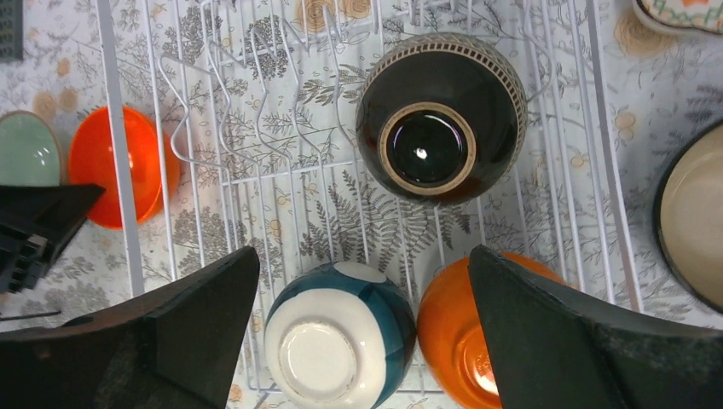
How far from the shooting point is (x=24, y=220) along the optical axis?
0.913ft

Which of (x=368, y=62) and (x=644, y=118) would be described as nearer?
(x=644, y=118)

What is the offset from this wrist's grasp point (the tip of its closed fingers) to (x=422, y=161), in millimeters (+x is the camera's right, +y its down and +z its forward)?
(33, -45, 57)

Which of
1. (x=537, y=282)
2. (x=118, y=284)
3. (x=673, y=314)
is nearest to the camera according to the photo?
(x=537, y=282)

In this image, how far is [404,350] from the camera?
0.255 m

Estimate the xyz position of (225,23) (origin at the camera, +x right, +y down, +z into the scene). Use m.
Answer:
(-0.138, -0.184, 0.362)

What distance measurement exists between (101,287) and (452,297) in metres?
0.398

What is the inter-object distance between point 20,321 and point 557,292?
608mm

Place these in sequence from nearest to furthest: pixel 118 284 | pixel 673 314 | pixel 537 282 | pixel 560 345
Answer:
1. pixel 560 345
2. pixel 537 282
3. pixel 673 314
4. pixel 118 284

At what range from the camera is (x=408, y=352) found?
26.1cm

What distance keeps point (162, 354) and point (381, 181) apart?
17.4cm

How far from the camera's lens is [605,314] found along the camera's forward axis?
77 millimetres

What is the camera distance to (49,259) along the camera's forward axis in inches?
11.43

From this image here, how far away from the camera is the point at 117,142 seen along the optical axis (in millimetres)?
254

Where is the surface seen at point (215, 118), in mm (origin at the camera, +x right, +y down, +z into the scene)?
(-149, -89, 365)

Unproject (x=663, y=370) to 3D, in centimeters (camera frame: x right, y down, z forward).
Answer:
(4.3, 2.3, 5.3)

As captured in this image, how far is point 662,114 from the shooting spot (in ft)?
0.852

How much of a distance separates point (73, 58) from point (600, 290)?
584 millimetres

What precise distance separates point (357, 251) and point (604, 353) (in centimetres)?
26.7

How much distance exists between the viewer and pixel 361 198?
32.5cm

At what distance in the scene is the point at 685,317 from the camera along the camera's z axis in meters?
0.258

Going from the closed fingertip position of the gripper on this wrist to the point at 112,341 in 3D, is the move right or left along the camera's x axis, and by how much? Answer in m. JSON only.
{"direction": "left", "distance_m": 0.044}

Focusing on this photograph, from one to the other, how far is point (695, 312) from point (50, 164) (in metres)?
0.609

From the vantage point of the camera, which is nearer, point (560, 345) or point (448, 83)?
point (560, 345)

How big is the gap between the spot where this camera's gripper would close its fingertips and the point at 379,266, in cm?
17.5

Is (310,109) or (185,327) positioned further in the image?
(310,109)

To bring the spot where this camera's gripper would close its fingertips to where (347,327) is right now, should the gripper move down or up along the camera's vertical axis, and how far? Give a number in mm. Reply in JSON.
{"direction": "down", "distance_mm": 59}
